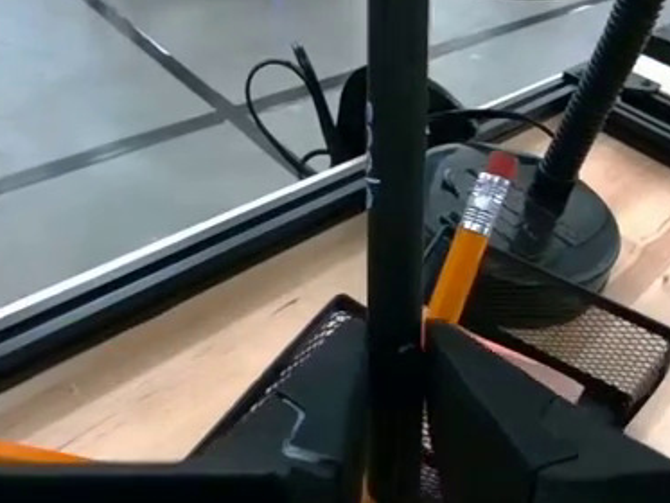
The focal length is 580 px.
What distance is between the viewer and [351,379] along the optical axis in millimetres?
78

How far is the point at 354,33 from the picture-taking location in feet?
8.962

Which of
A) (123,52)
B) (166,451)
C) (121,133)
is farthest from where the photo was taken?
(123,52)

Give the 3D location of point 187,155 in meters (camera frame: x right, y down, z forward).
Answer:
(-0.470, -0.308, 1.876)

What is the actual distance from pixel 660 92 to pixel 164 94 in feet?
6.355

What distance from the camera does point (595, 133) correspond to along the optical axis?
299mm

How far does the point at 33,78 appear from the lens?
83.19 inches

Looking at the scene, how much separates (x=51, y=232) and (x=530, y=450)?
1.689m

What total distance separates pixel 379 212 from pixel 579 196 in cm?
27.2

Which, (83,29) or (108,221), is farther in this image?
(83,29)

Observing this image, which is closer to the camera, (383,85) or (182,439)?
(383,85)

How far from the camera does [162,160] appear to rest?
1838mm

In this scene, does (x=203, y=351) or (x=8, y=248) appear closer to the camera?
(x=203, y=351)

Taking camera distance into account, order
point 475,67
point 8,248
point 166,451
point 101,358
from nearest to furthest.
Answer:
point 166,451
point 101,358
point 8,248
point 475,67

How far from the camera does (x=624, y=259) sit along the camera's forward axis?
0.339m

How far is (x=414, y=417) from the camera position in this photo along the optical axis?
0.327 ft

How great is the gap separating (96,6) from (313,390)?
117.62 inches

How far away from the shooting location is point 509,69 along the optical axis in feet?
8.457

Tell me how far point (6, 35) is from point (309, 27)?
49.88 inches

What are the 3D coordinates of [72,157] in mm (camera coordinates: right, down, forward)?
(-804, -290, 1804)

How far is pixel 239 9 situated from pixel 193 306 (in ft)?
9.196

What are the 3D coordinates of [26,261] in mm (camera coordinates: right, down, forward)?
(-774, 25, 1476)

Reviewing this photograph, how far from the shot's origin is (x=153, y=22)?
257.5 cm
